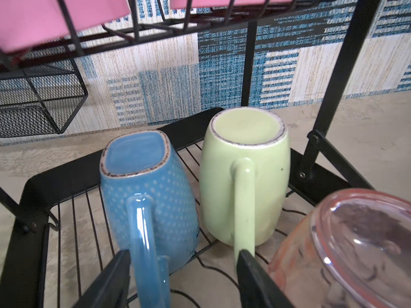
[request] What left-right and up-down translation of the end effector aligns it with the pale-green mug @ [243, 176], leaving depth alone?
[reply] It needs 0.041 m right and 0.017 m up.
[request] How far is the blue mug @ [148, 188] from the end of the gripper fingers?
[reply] Roughly 0.045 m.
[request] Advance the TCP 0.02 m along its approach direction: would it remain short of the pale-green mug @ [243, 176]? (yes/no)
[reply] Yes.
